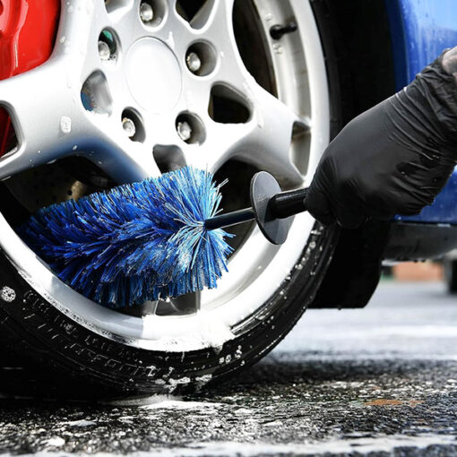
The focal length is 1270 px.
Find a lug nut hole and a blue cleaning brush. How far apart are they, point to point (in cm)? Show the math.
Lug nut hole: pixel (201, 58), depth: about 135.3 cm
Blue cleaning brush: pixel (152, 237), depth: about 125.5 cm
Difference across the image: about 19.5 cm
Depth difference = 135.3 - 125.5 = 9.8 cm
Distance = sqrt(difference across the image^2 + depth difference^2) = sqrt(19.5^2 + 9.8^2) = 21.8 cm
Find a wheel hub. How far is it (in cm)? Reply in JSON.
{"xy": [153, 75], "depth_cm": 128.6}
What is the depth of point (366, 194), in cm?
111.7
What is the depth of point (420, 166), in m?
1.116
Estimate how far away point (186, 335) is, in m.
1.277
